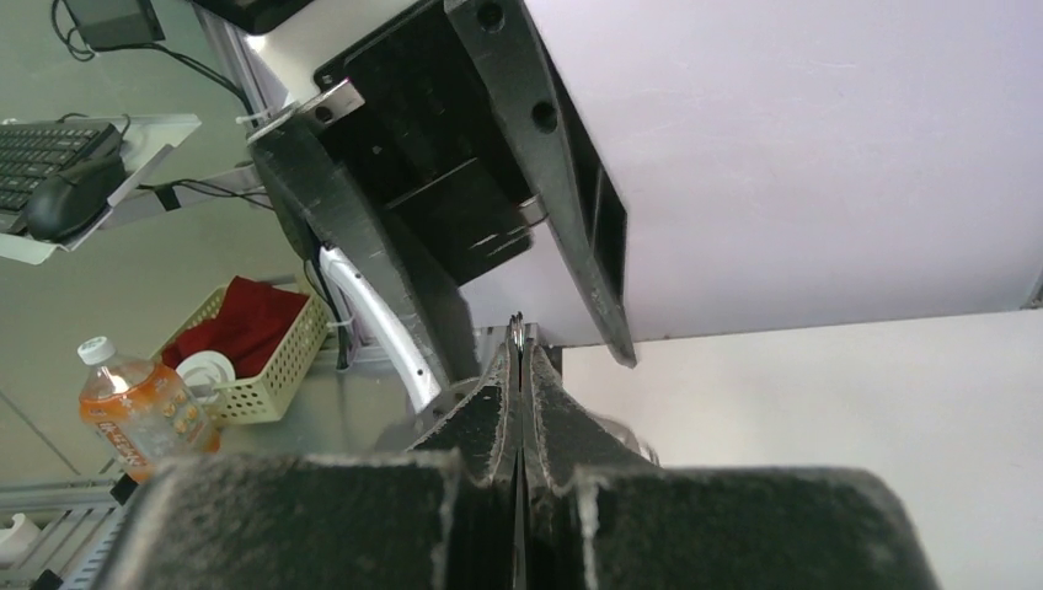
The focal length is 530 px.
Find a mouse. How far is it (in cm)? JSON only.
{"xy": [67, 203], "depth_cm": 45.2}
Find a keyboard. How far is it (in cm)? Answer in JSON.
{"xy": [44, 148], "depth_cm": 56.2}
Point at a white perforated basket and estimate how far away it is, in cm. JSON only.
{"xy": [255, 398], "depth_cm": 69.5}
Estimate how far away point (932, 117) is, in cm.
62.7
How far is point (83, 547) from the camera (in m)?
0.597
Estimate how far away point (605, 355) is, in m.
0.747
